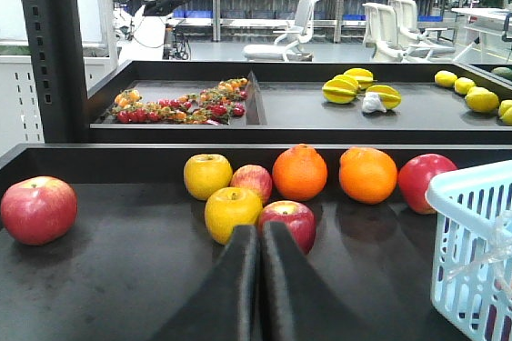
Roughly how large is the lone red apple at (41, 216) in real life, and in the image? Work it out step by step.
Actual size ≈ 9.2 cm
Edge pixels: (29, 178), (50, 241)
Apparent size = √((50 − 29)² + (241 − 178)²) = 66 px
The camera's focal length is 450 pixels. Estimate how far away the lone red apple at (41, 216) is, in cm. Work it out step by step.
Distance from the camera = focal length × actual size / apparent size = 450 × 9.2 / 66 = 62.7 cm
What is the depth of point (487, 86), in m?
1.379
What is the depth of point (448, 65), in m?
1.592
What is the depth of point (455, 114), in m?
1.267
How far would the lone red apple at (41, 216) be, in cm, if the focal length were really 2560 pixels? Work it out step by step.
Distance from the camera = focal length × actual size / apparent size = 2560 × 9.2 / 66 = 356.8 cm
